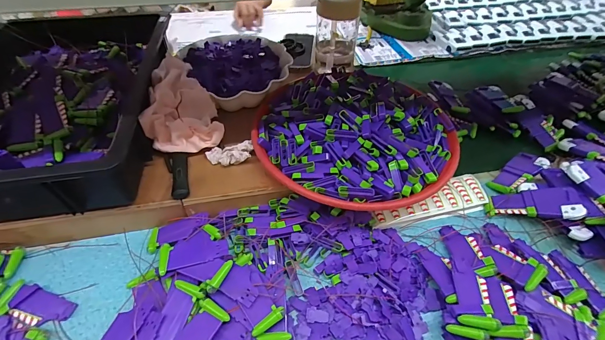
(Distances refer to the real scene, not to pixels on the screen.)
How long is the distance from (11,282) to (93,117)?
0.245 metres

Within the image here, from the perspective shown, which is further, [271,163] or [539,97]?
[539,97]

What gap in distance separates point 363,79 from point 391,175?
0.686 feet

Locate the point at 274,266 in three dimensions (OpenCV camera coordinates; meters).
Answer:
(-0.037, 0.126, 0.404)

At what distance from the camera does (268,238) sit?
0.430m

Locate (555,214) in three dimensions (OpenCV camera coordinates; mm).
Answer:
(359, 63, 440)

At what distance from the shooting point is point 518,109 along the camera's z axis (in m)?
0.616

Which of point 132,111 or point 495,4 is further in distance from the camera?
point 495,4

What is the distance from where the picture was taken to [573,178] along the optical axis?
0.473 meters

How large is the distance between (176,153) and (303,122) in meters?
0.200

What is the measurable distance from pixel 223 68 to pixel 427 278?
0.457m

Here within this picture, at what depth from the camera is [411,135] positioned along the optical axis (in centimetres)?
47.1

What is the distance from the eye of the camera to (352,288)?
399 millimetres

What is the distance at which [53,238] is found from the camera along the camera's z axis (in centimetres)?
43.8

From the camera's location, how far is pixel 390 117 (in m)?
0.485

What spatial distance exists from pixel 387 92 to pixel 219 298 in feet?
1.313

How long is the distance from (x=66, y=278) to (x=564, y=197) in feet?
2.316

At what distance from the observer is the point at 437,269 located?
406 mm

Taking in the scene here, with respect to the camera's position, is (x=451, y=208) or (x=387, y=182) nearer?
(x=387, y=182)

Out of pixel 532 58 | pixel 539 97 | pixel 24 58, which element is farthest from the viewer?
pixel 532 58

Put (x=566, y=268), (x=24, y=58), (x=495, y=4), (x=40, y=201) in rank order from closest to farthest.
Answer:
(x=40, y=201)
(x=566, y=268)
(x=24, y=58)
(x=495, y=4)

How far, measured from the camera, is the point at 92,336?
14.49 inches

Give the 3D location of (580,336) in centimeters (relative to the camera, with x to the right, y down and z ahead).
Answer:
(30.6, 18.3, 34.0)
